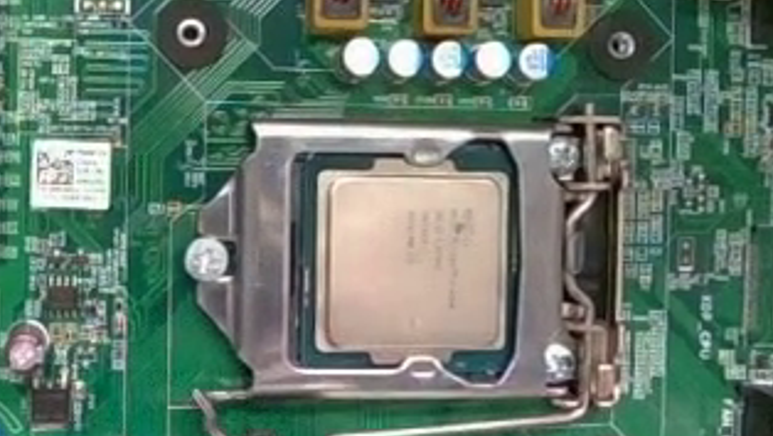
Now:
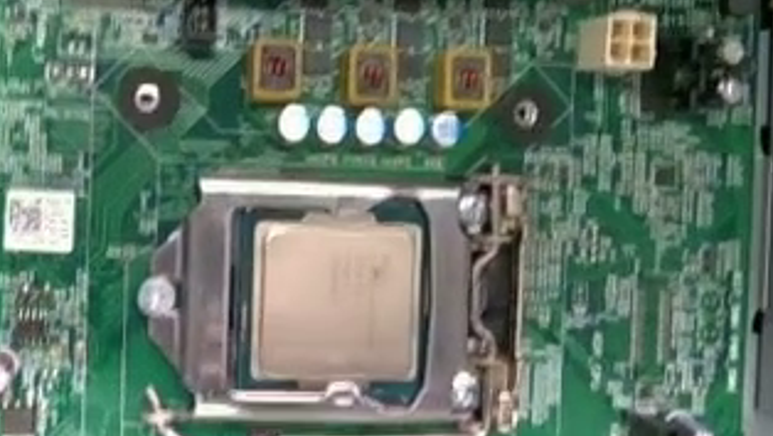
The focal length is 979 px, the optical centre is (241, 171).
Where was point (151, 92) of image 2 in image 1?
[195, 25]
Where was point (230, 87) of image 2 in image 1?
[285, 18]
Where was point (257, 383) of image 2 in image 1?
[323, 355]
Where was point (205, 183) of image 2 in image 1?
[260, 128]
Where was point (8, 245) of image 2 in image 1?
[36, 202]
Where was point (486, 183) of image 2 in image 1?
[579, 124]
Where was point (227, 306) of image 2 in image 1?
[288, 269]
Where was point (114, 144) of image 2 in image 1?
[154, 85]
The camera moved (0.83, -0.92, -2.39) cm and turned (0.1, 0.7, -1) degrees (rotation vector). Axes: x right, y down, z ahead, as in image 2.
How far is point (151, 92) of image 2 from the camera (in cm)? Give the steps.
In image 1: (195, 25)
Lens distortion: small
Corrected for the turn = (195, 25) rotated by (-0.1, -0.7, 1) degrees = (186, 26)
Shift in y = 26 - 92 = -66 px
Pixels from centre = 26 - 171 = -145 px
Depth = (focal length * move down - pixels from centre * move ahead) / shift = (979 * (-0.92) - (-145) * (-2.39)) / (-66) = (-900.68 - 346.55) / (-66) = -1247.23 / (-66) = 18.9 cm
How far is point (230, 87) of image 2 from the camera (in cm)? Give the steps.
In image 1: (285, 18)
Lens distortion: small
Corrected for the turn = (285, 18) rotated by (-0.1, -0.7, 1) degrees = (276, 21)
Shift in y = 21 - 87 = -66 px
Pixels from centre = 21 - 171 = -150 px
Depth = (focal length * move down - pixels from centre * move ahead) / shift = (979 * (-0.92) - (-150) * (-2.39)) / (-66) = (-900.68 - 358.5) / (-66) = -1259.18 / (-66) = 19.1 cm
